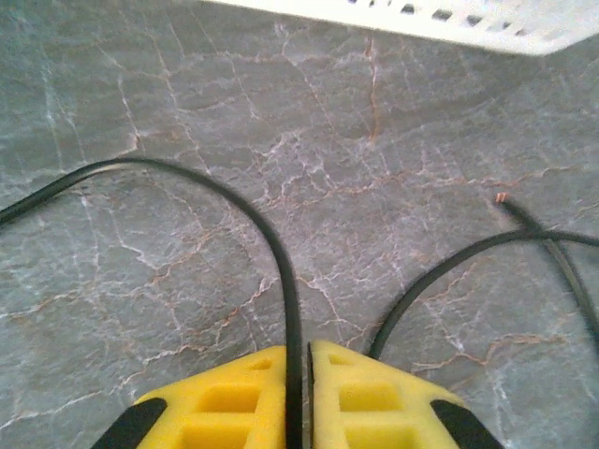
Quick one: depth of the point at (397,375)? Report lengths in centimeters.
7.3 cm
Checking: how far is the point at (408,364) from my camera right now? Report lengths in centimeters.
11.0 cm
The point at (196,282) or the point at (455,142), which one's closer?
the point at (196,282)
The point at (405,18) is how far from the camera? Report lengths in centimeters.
12.0 cm
